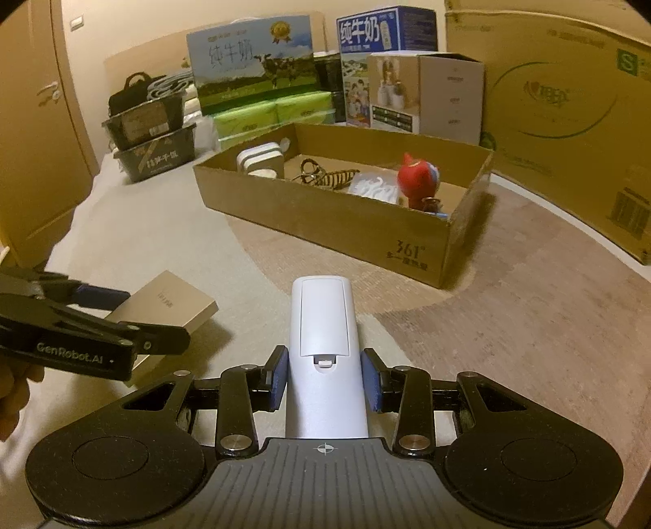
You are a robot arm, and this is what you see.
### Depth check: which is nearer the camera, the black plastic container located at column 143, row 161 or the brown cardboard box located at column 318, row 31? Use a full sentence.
Of the black plastic container located at column 143, row 161 and the brown cardboard box located at column 318, row 31, the camera is closer to the black plastic container.

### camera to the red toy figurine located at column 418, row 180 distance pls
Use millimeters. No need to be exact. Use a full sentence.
The red toy figurine located at column 418, row 180 sits 276 millimeters from the camera.

